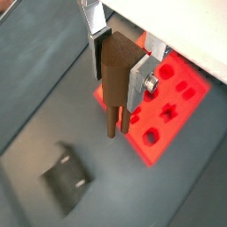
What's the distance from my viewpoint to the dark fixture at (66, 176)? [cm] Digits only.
43.3
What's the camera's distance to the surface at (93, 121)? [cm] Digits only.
46.3
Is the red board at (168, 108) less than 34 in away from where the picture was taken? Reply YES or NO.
YES
